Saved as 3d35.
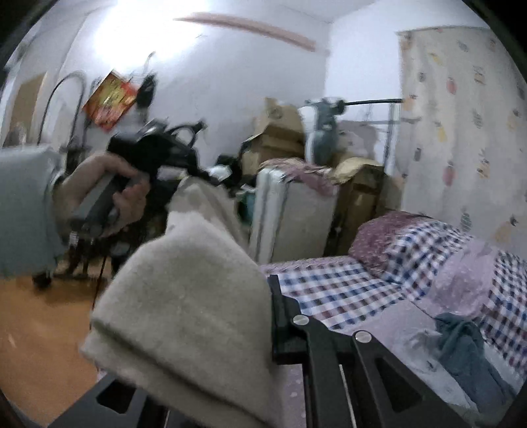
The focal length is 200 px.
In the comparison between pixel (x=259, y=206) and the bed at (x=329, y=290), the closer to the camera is the bed at (x=329, y=290).
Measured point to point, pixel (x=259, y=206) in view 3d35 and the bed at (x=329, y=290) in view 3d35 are 0.6 meters apart.
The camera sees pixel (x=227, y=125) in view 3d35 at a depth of 1.5 meters.
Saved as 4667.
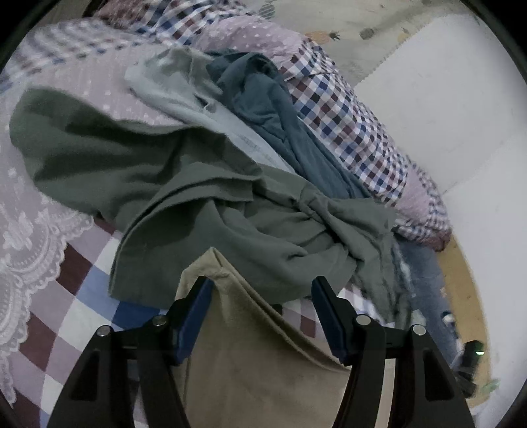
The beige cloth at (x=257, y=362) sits 0.1 meters from the camera.
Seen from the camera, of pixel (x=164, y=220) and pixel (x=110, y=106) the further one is pixel (x=110, y=106).
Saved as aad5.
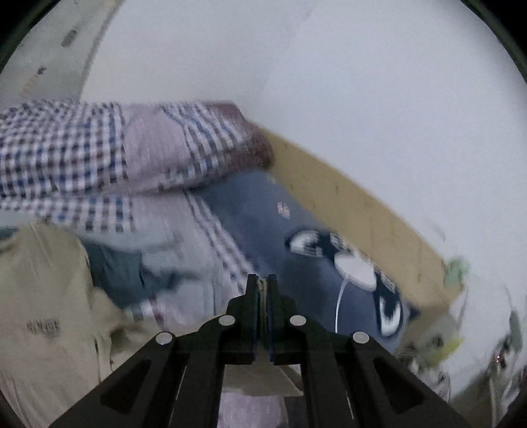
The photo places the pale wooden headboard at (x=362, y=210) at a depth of 0.7 meters.
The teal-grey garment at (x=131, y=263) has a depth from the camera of 0.4 meters.
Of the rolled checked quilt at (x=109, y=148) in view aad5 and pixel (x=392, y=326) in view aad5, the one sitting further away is the rolled checked quilt at (x=109, y=148) in view aad5.
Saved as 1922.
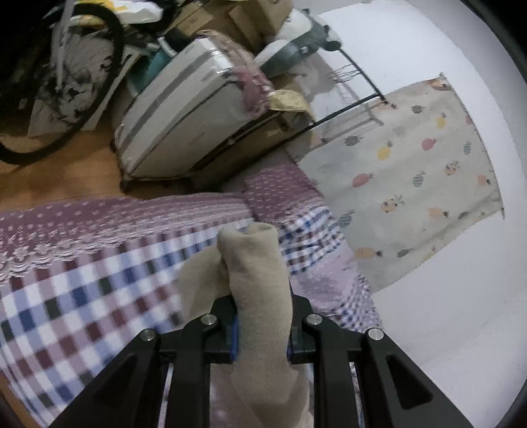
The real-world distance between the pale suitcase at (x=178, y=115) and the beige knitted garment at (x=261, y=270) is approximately 0.7 meters.
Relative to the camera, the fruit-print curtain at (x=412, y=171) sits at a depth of 1.0 meters.
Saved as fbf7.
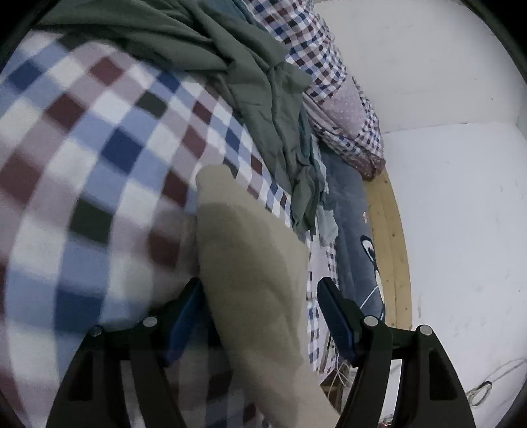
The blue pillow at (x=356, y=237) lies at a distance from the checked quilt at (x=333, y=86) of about 0.6 meters.
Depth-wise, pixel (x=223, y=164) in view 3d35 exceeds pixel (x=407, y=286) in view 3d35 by 0.9 meters.
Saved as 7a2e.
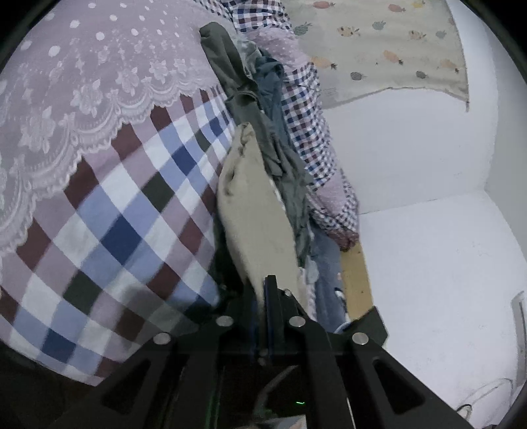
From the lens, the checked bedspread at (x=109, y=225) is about 0.1 meters away.
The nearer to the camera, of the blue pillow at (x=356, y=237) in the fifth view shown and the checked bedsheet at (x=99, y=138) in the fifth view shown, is the checked bedsheet.
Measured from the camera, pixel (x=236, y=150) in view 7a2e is 0.3 meters away.
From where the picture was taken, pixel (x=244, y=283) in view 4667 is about 0.1 meters away.
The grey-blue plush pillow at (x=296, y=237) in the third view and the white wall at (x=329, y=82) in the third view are 0.9 meters apart.
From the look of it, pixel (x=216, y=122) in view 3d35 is 1.5 meters from the camera.
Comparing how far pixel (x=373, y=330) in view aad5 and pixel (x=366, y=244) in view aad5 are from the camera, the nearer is pixel (x=373, y=330) in view aad5.
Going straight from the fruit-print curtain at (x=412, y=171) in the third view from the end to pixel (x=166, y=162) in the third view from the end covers 1.4 meters.
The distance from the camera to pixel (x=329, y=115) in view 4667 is 0.5 meters.
